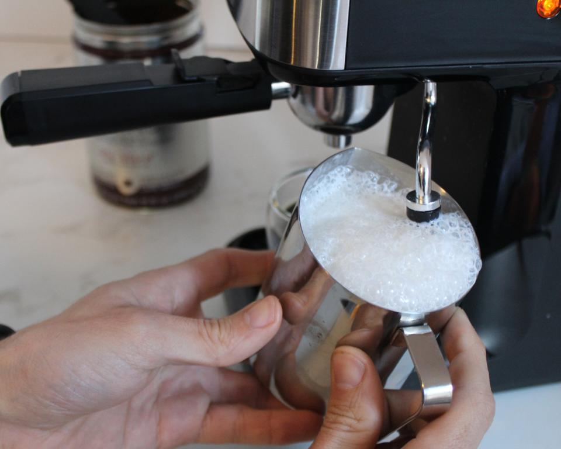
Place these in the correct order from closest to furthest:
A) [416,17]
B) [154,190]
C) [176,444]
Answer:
[416,17] → [176,444] → [154,190]

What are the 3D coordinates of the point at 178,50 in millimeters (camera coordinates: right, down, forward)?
(-78, -133, 517)

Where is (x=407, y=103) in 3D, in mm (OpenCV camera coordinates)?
(88, -84, 473)

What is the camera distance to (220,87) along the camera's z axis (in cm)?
38

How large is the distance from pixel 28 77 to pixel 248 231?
0.78 feet

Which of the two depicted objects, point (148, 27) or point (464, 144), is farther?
point (148, 27)

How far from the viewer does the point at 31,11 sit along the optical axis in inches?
32.0

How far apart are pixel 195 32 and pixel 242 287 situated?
208 mm

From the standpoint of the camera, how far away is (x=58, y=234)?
0.58 m

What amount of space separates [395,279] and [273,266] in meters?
0.09

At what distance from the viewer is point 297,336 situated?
1.16 ft

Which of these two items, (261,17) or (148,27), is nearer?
(261,17)

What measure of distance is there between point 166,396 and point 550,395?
26 centimetres

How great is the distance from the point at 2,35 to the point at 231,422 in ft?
2.07

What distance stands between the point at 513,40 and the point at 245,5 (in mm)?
121

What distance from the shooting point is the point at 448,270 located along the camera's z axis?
0.31 meters

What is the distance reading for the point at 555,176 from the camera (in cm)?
36

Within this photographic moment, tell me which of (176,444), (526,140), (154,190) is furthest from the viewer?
(154,190)

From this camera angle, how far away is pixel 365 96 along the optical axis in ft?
1.21

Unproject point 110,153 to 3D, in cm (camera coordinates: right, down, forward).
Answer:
(-14, -6, 55)

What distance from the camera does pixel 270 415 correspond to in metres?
0.42

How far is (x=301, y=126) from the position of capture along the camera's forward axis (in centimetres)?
73
